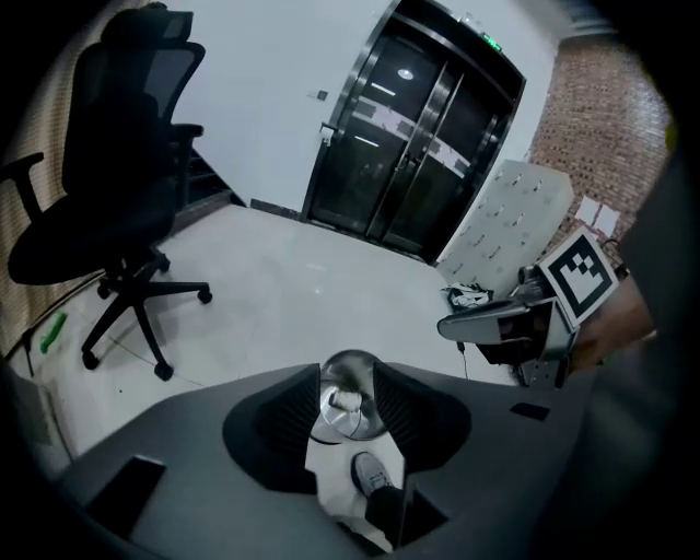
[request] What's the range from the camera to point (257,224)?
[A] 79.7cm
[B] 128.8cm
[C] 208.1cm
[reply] [B] 128.8cm
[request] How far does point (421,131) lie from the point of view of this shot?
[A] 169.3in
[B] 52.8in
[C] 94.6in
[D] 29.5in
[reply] [B] 52.8in
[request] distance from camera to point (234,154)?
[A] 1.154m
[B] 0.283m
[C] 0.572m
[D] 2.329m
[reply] [A] 1.154m
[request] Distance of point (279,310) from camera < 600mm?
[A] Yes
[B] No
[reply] [B] No
